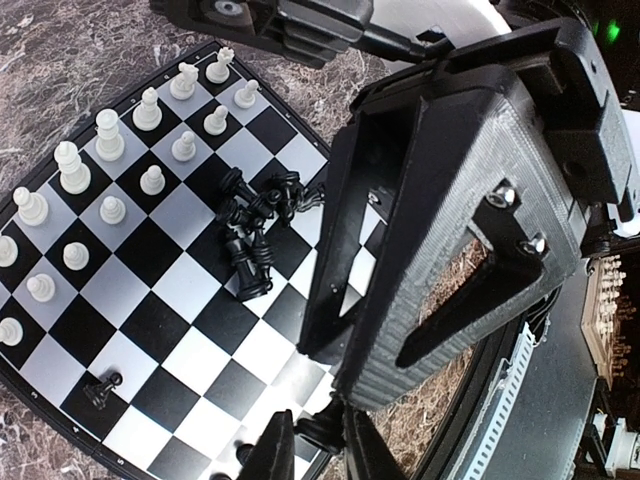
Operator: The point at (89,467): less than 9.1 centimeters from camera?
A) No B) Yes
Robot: A
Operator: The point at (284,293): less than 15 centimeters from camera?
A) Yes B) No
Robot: B
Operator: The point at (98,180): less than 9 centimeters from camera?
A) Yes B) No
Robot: B
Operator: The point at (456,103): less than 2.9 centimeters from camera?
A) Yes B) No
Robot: B
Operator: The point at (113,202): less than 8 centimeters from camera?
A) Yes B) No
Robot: B
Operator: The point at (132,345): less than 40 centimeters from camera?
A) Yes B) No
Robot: A
